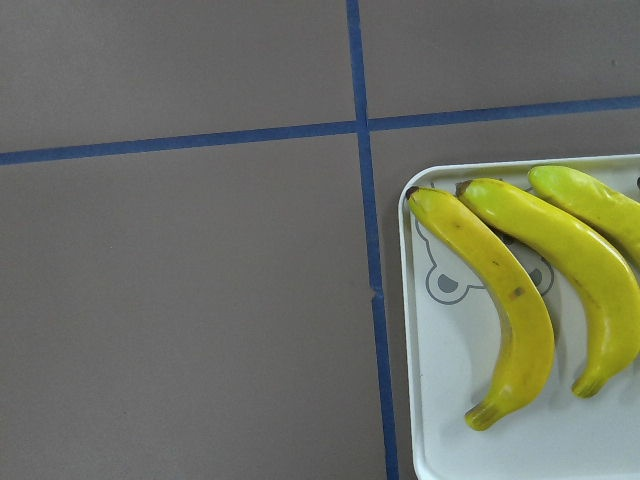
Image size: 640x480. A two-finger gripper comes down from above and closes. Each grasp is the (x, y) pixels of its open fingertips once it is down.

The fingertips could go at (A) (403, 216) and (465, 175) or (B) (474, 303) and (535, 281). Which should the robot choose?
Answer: B

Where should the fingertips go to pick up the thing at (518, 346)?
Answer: [[468, 300], [538, 281]]

